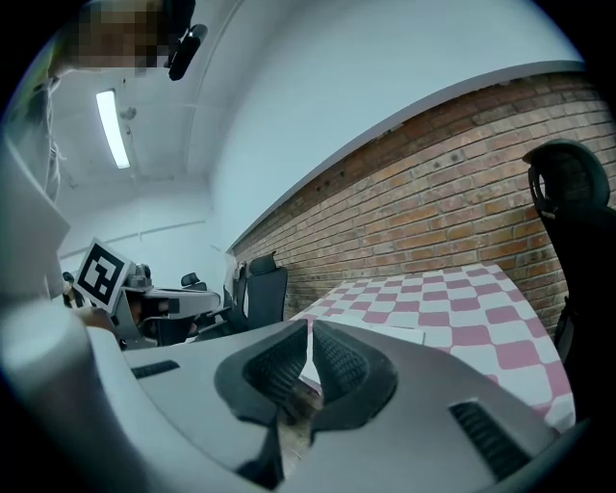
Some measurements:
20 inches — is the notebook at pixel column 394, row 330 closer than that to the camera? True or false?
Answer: true
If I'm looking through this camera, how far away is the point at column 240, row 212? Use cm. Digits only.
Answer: 156.2
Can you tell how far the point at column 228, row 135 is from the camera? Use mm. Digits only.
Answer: 1474
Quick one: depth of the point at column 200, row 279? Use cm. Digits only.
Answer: 217.2
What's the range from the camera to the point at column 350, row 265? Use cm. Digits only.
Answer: 86.3
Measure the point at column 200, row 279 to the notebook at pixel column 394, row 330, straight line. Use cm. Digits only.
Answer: 284.1
